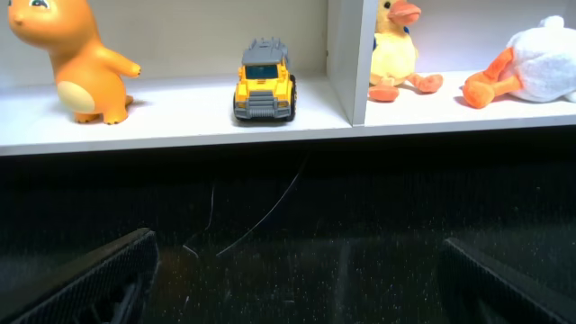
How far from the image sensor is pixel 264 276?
0.262 metres

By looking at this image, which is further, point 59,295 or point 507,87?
point 507,87

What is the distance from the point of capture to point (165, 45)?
0.431m

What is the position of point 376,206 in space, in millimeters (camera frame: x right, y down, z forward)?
(108, 50, 332)

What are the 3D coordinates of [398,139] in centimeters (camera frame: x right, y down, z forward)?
(17.9, -3.5, 44.6)

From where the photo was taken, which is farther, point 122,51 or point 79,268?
point 122,51

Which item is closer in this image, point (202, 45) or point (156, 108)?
point (156, 108)

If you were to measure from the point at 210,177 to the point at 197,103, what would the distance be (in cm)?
9.9

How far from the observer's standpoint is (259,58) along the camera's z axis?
279 millimetres

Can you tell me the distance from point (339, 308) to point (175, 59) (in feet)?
1.326

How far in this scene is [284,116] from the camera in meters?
0.288

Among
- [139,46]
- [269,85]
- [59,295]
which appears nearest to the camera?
[59,295]

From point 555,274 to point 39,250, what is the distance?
49.1 cm

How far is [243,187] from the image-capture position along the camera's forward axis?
0.373 metres

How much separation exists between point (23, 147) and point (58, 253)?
0.378 feet

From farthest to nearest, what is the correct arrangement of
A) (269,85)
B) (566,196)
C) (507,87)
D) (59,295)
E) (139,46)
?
1. (139,46)
2. (566,196)
3. (507,87)
4. (269,85)
5. (59,295)

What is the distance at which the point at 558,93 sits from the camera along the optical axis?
303 mm

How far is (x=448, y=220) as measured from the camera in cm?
30.9

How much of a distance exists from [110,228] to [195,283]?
5.33 inches

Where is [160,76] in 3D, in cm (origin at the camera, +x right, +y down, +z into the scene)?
(-19.1, -13.5, 45.8)

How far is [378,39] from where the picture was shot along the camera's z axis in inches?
13.24

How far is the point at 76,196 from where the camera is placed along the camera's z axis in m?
0.372

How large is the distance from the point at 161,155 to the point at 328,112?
10.60 inches
